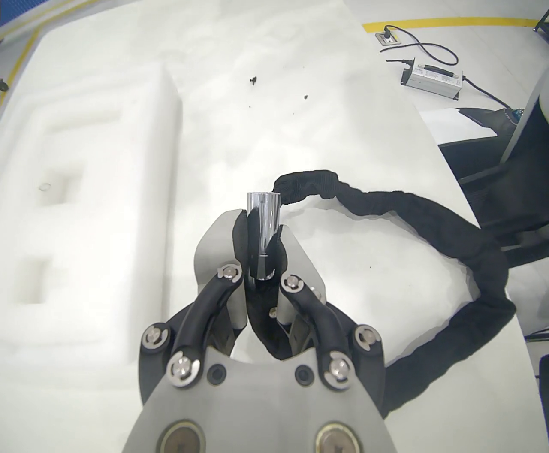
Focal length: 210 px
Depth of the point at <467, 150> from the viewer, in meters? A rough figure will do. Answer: 0.47 m.
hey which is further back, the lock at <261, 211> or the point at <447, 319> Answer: The point at <447, 319>.
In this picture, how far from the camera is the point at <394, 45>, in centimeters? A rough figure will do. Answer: 111 cm.
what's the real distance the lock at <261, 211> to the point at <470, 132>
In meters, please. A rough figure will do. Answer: 0.68 m.
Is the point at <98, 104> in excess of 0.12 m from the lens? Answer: Yes.
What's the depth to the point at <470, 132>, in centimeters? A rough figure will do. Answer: 47 cm.
